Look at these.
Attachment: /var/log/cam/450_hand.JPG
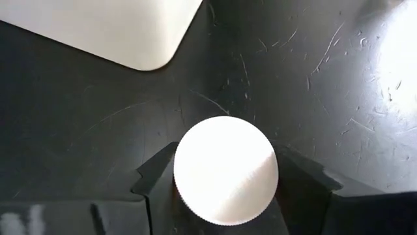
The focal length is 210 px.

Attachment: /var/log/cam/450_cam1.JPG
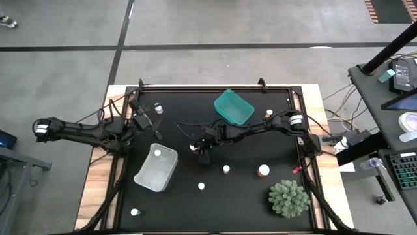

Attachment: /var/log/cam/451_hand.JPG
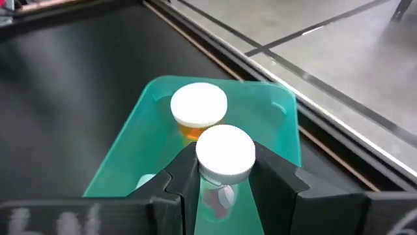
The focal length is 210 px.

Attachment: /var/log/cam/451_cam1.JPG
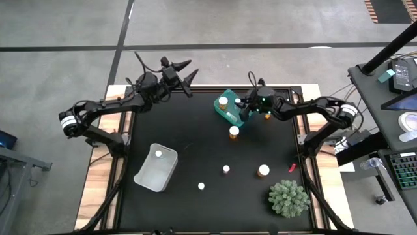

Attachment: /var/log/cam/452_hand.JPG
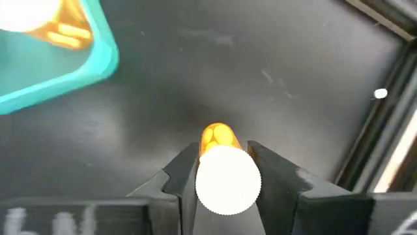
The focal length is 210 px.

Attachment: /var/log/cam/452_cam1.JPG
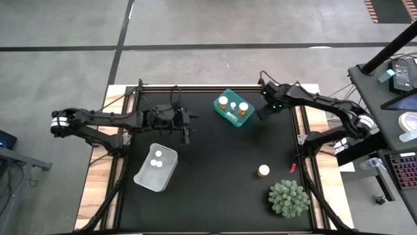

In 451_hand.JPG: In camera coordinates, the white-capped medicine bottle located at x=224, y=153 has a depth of 8.9 centimeters.
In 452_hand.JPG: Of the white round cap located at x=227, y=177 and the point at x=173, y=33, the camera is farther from the point at x=173, y=33.
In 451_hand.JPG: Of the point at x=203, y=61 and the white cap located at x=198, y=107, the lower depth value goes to the white cap located at x=198, y=107.
